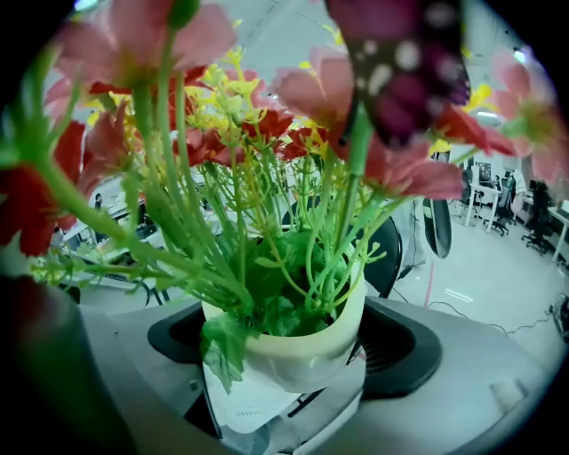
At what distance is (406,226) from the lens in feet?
5.49

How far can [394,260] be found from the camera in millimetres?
235

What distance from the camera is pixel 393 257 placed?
23.8cm

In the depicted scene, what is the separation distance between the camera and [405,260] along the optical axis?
1.07 meters

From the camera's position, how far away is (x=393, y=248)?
0.791ft

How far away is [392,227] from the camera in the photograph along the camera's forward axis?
0.25m

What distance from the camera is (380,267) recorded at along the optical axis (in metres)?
0.26
